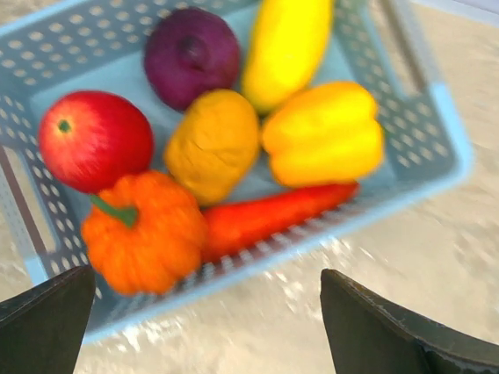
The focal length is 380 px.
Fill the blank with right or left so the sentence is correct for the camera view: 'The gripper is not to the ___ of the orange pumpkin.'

Left.

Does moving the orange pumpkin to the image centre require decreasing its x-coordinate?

No.

